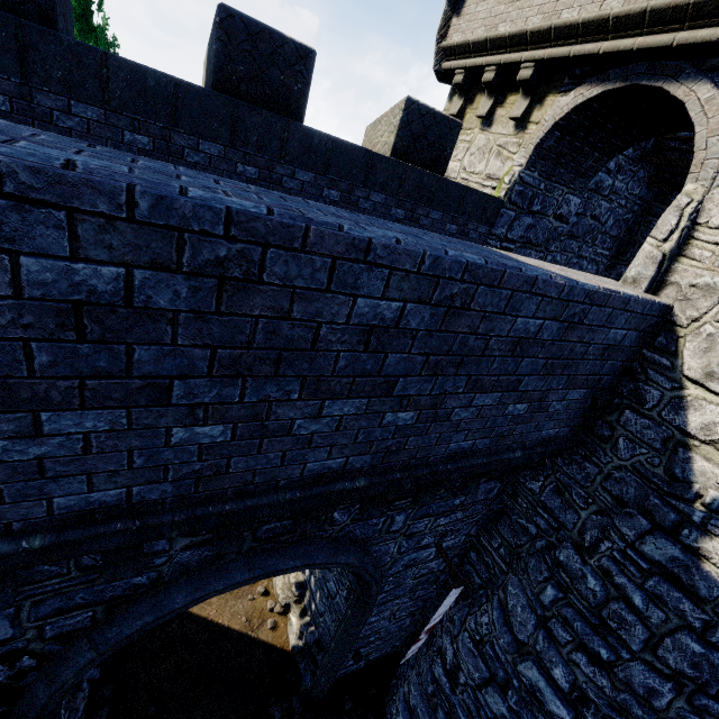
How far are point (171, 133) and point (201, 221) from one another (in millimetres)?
3636

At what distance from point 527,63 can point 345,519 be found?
8632mm

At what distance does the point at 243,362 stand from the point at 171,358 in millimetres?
454

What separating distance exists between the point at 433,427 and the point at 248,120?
4638mm

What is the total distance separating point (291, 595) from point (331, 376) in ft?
32.6

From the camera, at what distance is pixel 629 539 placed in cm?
536

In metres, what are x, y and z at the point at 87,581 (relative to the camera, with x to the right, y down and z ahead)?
(-2.81, 2.29, 3.71)

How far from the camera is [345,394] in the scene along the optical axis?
10.4 ft

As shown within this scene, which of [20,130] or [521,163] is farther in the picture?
[521,163]

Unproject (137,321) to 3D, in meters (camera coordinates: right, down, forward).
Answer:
(-1.30, -0.22, 2.11)

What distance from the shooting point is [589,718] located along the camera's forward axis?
17.8ft

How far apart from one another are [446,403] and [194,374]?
2560mm

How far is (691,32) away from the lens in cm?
463

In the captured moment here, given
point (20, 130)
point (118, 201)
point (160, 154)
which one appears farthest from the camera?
point (160, 154)

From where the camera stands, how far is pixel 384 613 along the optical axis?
26.8 ft

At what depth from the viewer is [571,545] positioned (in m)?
6.14

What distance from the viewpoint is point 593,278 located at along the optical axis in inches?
190

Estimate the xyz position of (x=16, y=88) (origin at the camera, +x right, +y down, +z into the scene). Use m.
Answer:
(-3.63, -2.87, 3.80)

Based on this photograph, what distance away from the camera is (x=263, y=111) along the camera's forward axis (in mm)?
4816

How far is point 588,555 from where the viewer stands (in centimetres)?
584

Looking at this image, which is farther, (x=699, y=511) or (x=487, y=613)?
(x=487, y=613)

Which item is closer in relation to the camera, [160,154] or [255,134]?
[160,154]

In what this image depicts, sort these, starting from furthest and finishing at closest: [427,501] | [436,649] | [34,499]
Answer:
1. [436,649]
2. [427,501]
3. [34,499]
